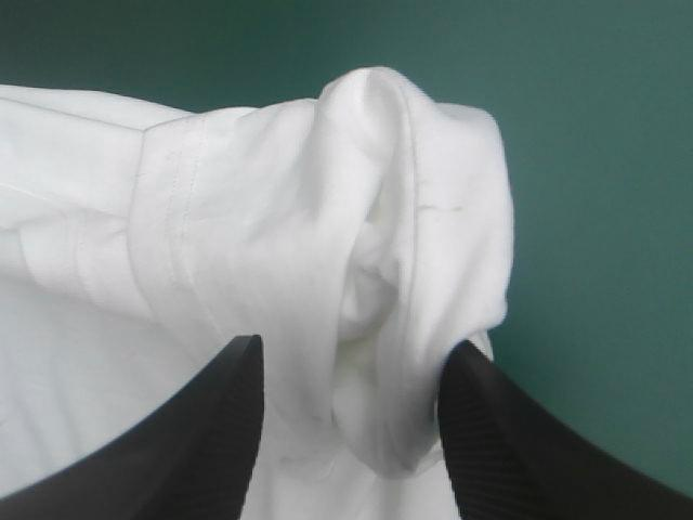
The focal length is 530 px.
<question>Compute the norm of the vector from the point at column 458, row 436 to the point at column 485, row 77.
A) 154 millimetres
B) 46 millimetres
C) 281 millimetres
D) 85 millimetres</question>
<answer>A</answer>
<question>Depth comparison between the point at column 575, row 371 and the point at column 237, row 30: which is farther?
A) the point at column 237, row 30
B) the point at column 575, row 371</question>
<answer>A</answer>
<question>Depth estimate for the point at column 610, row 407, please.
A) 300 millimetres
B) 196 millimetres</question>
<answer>B</answer>
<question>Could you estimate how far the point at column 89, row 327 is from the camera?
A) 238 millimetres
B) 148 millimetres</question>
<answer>A</answer>
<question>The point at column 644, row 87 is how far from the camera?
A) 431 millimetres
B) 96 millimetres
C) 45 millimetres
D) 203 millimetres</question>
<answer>D</answer>
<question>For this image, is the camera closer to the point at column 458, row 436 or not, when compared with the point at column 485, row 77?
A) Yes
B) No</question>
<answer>A</answer>
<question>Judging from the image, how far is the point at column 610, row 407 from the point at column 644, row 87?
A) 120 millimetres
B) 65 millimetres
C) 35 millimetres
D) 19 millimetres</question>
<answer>A</answer>
